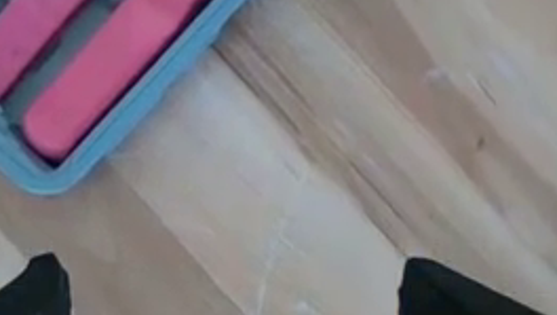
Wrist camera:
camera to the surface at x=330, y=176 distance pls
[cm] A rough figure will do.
About 24 cm
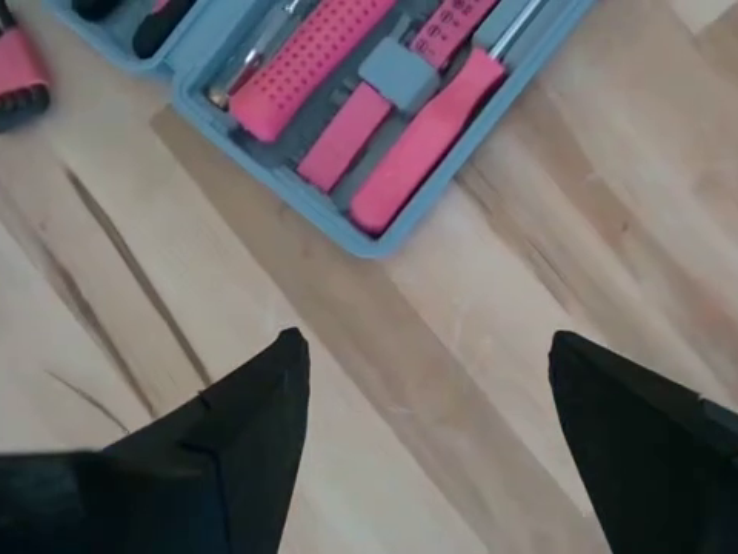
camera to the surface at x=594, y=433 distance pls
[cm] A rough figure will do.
About 9 cm
